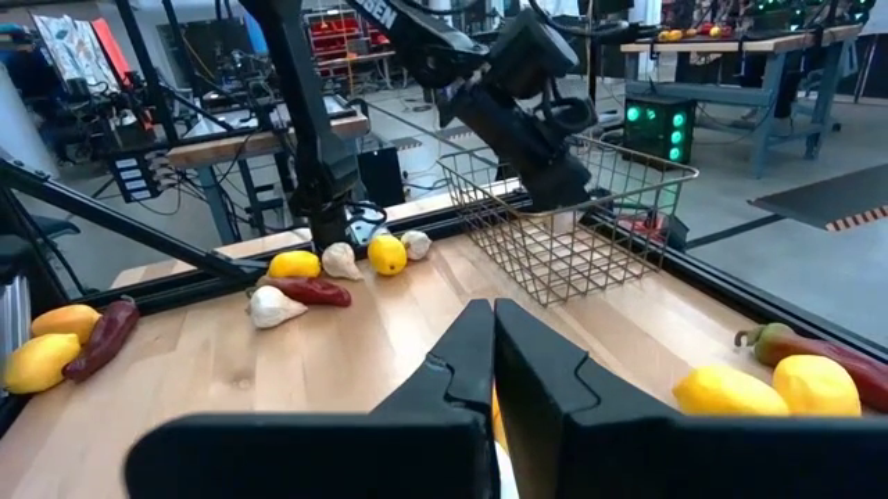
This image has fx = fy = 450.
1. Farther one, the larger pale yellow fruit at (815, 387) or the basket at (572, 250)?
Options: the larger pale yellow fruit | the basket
the basket
